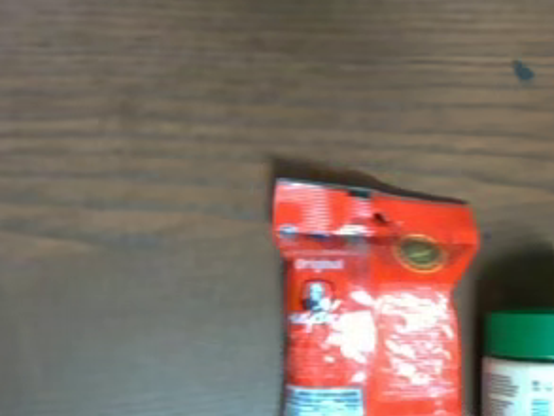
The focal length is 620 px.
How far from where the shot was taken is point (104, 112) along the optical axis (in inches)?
13.89

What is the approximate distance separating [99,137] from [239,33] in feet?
0.31

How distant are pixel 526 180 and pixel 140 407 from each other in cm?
25.5

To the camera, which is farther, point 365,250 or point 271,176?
point 271,176

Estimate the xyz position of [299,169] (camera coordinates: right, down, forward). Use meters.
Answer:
(0.014, -0.021, 0.353)

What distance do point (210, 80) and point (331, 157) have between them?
78 mm

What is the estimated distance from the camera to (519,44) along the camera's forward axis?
36.6 cm

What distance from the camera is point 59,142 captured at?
350 millimetres

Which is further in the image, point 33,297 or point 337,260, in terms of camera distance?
point 33,297

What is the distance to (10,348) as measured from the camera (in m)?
0.34

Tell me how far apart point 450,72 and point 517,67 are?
0.04 m

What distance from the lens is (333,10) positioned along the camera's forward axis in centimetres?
36.4

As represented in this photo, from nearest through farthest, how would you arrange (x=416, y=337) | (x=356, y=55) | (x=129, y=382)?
(x=416, y=337), (x=129, y=382), (x=356, y=55)

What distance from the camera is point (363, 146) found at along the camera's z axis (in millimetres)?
356

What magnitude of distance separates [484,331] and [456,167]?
3.93 inches

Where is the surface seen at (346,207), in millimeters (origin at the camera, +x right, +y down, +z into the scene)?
(39, 0, 333)

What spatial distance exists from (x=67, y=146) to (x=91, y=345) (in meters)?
0.10

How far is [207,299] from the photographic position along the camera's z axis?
0.34 metres

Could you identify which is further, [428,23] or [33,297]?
[428,23]

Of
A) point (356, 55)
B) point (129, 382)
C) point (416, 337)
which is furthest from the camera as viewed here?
point (356, 55)

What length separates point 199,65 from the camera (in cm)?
35.7

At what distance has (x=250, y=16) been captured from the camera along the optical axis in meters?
0.36

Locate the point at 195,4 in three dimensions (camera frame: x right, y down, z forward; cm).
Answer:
(-4.2, -11.0, 36.1)
